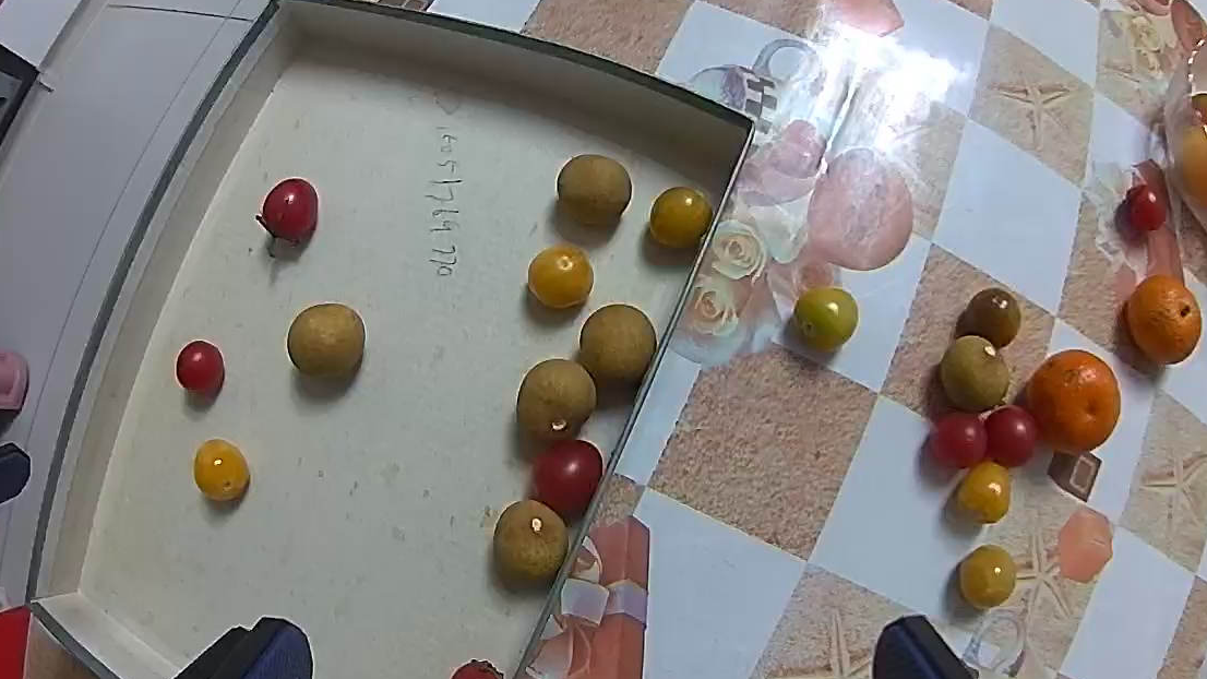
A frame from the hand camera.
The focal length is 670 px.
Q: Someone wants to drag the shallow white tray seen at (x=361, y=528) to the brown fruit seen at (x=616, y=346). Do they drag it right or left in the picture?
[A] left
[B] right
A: [B] right
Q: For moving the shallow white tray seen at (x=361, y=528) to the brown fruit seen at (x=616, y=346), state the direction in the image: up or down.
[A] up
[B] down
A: [A] up
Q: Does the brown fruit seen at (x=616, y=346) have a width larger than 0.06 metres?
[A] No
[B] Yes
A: [A] No
